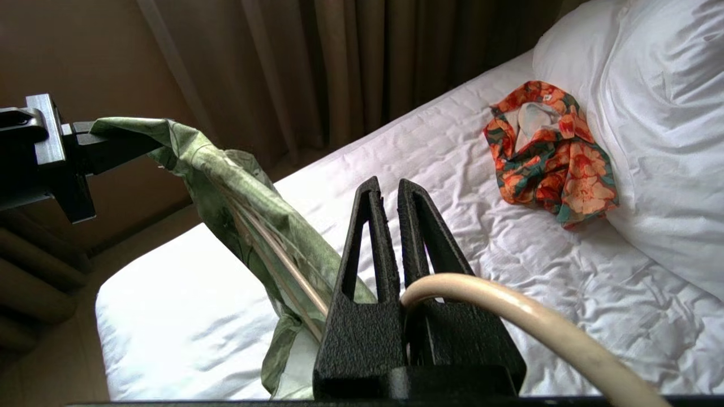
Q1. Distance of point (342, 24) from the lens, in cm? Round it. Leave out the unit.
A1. 145

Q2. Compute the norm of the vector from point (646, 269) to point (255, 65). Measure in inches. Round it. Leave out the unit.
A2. 63

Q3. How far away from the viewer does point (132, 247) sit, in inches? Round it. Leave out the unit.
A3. 66

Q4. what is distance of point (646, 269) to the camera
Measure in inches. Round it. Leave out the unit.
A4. 30

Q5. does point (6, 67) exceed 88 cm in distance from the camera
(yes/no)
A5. Yes

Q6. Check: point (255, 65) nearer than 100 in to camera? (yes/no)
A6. Yes

